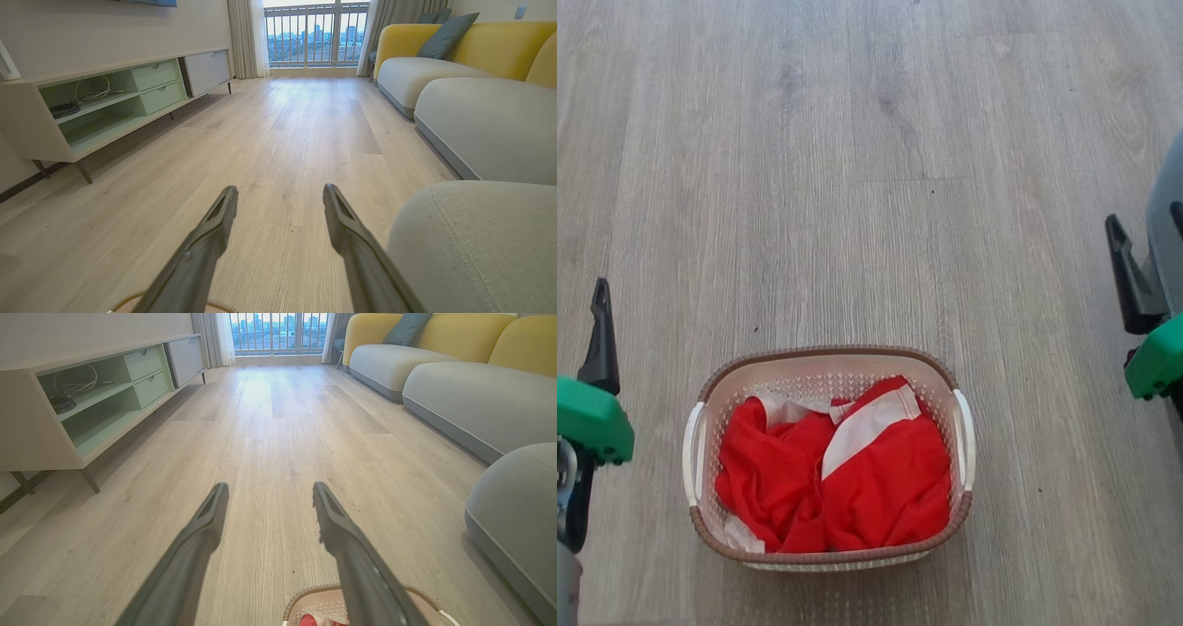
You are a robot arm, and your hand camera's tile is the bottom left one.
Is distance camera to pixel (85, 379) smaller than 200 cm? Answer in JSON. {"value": true}
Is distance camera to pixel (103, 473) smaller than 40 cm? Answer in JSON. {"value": false}
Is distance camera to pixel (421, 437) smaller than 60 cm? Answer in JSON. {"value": false}
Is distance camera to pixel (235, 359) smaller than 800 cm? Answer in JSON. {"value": true}
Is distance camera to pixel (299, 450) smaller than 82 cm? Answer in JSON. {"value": false}
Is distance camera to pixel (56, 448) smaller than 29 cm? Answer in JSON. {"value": false}
